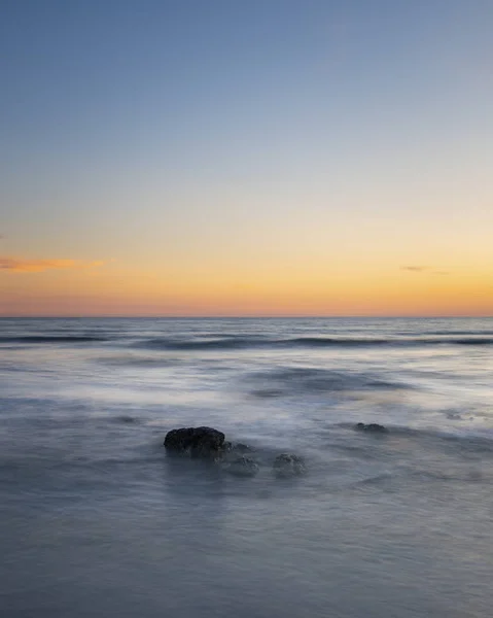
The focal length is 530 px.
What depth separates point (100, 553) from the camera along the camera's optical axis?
395 centimetres

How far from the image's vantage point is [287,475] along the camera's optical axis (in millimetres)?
5965

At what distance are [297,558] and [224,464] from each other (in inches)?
95.6

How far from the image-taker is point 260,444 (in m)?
7.65

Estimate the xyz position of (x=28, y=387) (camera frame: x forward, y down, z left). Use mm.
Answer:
(14188, 2098, 5813)

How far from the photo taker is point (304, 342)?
151 ft

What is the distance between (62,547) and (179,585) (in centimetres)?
108

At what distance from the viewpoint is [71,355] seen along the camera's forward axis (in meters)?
28.3

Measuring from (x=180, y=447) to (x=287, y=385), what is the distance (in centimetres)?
925

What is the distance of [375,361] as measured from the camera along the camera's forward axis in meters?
27.1

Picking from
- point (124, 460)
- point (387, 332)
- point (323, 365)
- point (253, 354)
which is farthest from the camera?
point (387, 332)

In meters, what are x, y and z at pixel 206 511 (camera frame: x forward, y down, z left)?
(4.84, 1.84, 0.36)

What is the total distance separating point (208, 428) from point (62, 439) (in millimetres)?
2470

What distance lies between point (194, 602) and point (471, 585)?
184 cm

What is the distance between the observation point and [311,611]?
3240 mm

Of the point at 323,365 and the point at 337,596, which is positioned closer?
the point at 337,596

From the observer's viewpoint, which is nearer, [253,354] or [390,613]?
[390,613]

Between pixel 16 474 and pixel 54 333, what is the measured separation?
189ft

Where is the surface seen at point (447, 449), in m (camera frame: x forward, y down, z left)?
(7.46, 1.97, -2.81)

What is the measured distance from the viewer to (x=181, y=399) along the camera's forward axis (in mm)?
12414

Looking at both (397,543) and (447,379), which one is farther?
(447,379)

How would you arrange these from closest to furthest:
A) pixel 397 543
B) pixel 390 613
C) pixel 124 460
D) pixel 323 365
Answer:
pixel 390 613, pixel 397 543, pixel 124 460, pixel 323 365

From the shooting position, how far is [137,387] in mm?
14453
